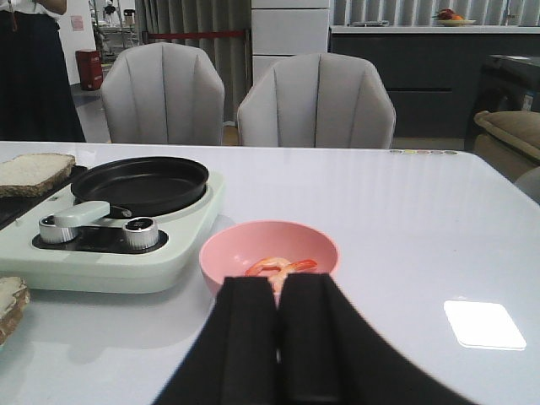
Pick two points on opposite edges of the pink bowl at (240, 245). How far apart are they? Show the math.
Physical span ≈ 13.2 cm
Edge pixels: (200, 263), (332, 240)
Apparent span = √((332 - 200)² + (263 - 240)²) = 134 px
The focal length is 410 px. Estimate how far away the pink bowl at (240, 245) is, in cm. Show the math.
Distance = focal length × physical span / apparent span = 410 × 13.2 / 134 = 40.4 cm
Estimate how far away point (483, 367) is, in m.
0.344
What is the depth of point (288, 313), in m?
0.096
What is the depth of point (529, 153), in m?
1.285
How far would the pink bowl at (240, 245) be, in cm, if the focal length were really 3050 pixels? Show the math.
Distance = focal length × physical span / apparent span = 3050 × 13.2 / 134 = 300.4 cm
